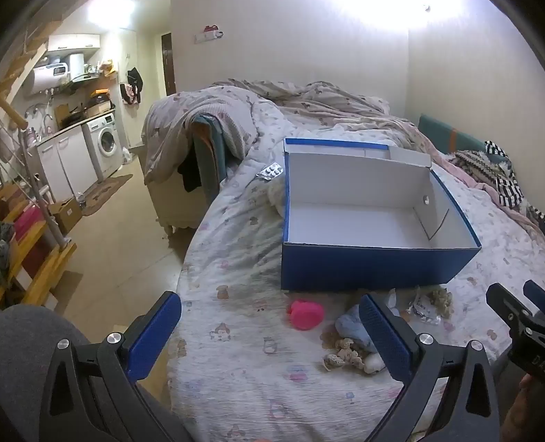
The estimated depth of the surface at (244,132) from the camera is 68.4 centimetres.
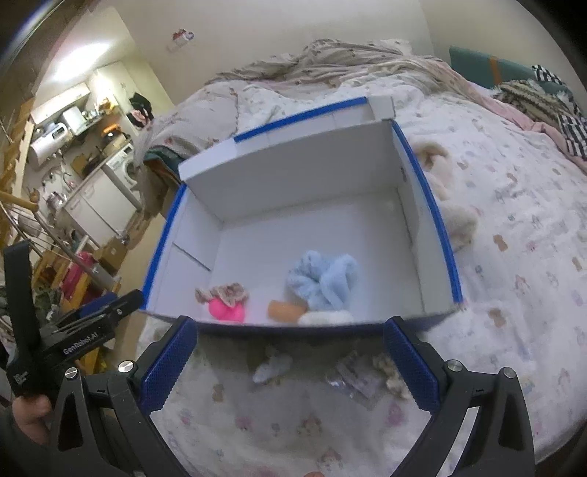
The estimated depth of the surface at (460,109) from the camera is 49.5 centimetres.
